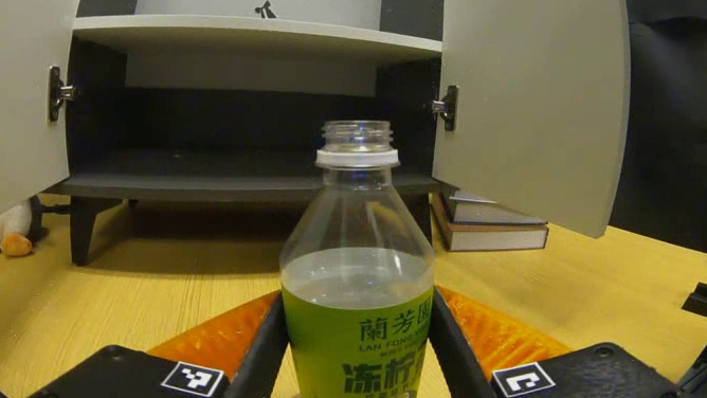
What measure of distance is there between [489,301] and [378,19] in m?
0.60

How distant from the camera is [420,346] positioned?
12.6 cm

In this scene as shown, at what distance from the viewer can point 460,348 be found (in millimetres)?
100

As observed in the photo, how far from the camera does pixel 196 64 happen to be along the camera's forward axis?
46.6cm

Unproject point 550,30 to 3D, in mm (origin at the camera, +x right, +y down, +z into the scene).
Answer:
(175, -160, 224)

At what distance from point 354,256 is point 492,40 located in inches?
12.25

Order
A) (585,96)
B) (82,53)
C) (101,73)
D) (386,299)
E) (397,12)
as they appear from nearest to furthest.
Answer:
(386,299) < (585,96) < (82,53) < (101,73) < (397,12)

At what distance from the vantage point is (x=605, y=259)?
42.3 centimetres

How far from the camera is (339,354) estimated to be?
11.2 centimetres

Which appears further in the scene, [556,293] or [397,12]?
[397,12]

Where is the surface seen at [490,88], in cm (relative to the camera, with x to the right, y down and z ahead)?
(14.3, -12.6, 31.2)

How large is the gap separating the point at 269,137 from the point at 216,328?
494 mm

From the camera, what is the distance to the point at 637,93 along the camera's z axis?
826 mm

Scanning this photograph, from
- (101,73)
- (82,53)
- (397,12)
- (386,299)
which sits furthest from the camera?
(397,12)

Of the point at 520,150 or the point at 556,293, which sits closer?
the point at 520,150

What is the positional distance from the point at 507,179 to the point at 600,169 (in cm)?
10.3

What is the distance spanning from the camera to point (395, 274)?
111 mm

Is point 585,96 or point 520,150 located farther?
point 520,150

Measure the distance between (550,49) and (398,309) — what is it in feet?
0.89

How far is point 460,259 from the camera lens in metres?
0.46

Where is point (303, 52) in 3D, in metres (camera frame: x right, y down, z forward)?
(-0.073, -0.233, 0.433)

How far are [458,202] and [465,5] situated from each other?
12.01 inches

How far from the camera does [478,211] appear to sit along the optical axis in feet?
1.59
